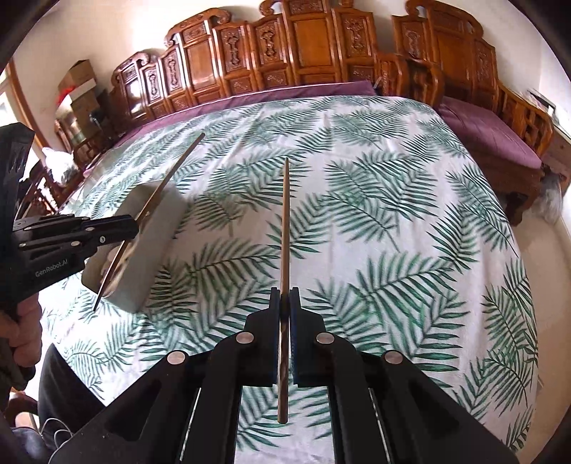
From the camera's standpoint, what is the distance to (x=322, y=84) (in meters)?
0.954

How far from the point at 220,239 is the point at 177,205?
0.329ft

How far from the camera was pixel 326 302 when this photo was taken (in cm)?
21.1

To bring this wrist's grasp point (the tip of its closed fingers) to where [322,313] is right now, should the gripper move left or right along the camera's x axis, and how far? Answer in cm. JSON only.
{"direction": "right", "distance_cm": 3.6}

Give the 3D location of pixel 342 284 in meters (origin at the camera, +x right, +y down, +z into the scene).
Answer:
(0.060, 0.045, 0.218)

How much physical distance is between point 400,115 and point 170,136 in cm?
67.9

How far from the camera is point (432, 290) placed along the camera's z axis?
0.190m

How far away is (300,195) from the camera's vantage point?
0.305m

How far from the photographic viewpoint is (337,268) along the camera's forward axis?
230 millimetres

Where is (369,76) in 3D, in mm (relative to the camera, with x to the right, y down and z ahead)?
(458, -885, 873)

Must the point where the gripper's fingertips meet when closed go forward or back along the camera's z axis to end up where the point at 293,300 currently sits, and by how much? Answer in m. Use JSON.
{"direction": "back", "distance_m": 0.019}

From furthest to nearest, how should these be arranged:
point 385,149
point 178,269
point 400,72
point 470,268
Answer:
point 400,72 → point 385,149 → point 178,269 → point 470,268

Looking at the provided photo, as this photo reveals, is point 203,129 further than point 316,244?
Yes

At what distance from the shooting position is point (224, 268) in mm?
256

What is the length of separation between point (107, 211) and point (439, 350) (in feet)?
2.209

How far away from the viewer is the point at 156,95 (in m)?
1.162

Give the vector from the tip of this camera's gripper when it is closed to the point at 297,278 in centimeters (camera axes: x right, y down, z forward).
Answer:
(1.3, 0.3, 10.3)

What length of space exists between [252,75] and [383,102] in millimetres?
922

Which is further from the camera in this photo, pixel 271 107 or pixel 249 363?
pixel 271 107

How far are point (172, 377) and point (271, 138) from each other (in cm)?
44.8

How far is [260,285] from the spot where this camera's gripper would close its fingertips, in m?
0.110

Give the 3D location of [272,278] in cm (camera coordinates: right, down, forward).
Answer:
(-1.3, 4.1, 23.8)

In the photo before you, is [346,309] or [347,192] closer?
[346,309]

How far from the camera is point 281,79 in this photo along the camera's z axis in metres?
1.005

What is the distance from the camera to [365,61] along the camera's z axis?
32.13 inches

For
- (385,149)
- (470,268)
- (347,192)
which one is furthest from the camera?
(385,149)

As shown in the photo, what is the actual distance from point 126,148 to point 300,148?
2.593ft
